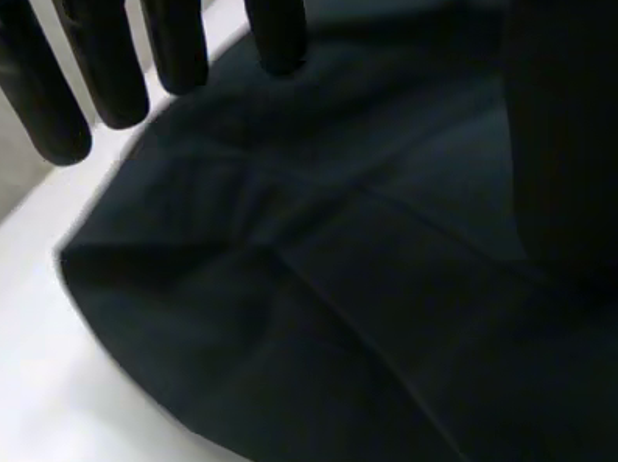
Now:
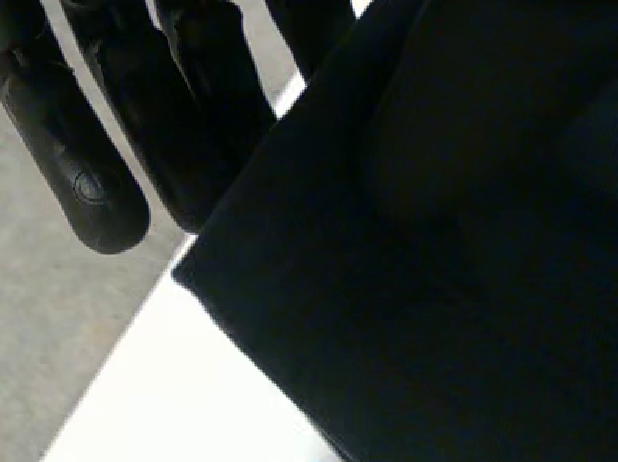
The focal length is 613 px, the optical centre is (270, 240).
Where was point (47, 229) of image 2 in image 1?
out of view
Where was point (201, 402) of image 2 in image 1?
out of view
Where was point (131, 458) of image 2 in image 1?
out of view
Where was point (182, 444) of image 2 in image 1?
out of view
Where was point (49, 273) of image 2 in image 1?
out of view
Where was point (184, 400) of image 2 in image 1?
out of view
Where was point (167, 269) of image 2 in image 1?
out of view
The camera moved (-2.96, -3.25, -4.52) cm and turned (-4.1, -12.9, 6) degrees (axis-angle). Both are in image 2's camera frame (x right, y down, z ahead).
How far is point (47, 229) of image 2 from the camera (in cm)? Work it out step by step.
In image 1: out of view, so can't triangulate
Estimated depth ≈ 56.4 cm
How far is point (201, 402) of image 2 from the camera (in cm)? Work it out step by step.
In image 1: out of view, so can't triangulate
Estimated depth ≈ 37.8 cm
